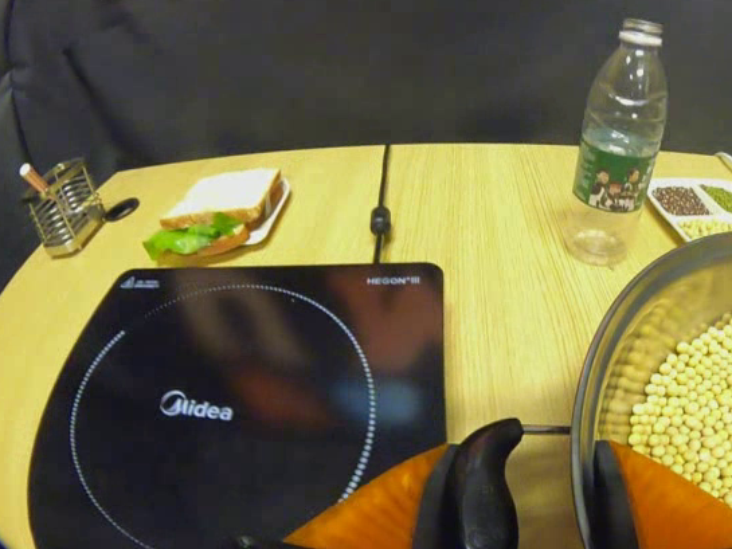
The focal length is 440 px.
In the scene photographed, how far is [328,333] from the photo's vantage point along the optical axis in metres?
0.24

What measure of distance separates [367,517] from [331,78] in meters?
0.64

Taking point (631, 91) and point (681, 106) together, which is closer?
point (631, 91)

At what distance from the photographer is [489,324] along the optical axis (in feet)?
0.98

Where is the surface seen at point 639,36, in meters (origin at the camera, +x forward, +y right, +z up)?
(0.206, 0.169, 0.190)

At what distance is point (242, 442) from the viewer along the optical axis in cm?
19.5

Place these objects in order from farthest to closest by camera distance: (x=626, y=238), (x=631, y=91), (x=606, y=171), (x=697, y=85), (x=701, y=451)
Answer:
(x=697, y=85) > (x=626, y=238) > (x=606, y=171) > (x=631, y=91) > (x=701, y=451)

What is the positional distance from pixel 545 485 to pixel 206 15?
781 mm

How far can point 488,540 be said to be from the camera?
0.301 feet

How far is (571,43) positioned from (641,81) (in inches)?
14.07

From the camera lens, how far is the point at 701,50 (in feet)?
1.38

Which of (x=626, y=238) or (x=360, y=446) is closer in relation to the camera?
(x=360, y=446)

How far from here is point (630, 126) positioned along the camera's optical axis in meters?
0.24

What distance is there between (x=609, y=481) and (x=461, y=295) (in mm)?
237

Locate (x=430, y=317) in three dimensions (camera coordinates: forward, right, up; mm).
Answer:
(244, 36, -28)

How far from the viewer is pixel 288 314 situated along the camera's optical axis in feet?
0.86

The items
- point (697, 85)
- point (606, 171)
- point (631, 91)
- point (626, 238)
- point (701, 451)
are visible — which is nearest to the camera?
point (701, 451)

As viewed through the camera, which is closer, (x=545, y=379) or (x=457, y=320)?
(x=545, y=379)

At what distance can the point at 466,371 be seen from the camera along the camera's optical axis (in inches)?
10.59

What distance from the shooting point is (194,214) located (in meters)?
0.42

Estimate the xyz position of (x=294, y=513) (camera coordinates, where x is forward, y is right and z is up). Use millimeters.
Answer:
(162, -41, -115)

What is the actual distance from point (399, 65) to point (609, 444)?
1.994 ft

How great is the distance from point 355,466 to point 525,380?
5.32 inches
